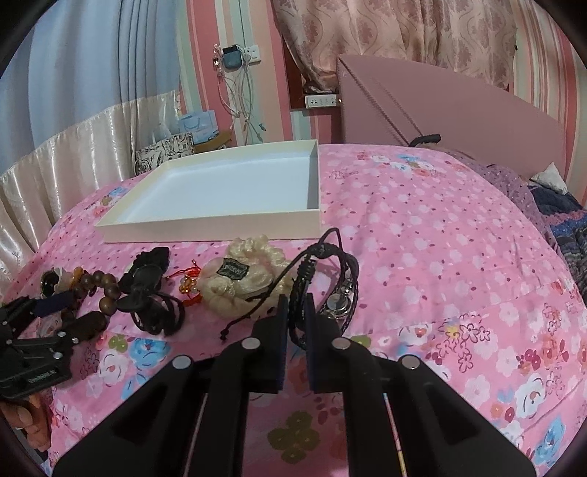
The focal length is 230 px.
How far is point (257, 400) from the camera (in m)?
0.109
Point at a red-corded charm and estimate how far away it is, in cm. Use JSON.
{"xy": [189, 282], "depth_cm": 18.7}
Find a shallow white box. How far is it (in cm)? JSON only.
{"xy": [219, 229], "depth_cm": 22.3}
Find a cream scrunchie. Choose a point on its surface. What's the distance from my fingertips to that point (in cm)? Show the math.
Where the fingertips would meet: at (295, 303), depth ≈ 12.9 cm
Cream scrunchie: at (241, 278), depth ≈ 15.5 cm
Ahead = object depth − fingertip depth = 15.5 − 12.9 = 2.6 cm
Right of the fingertips ≈ -3.8 cm
Down from the fingertips ≈ -1.0 cm
Total distance = √(ahead² + right² + down²) = √(2.6² + (-3.8)² + (-1.0)²) = 4.7 cm
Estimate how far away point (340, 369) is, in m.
0.063
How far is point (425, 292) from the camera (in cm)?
15.5
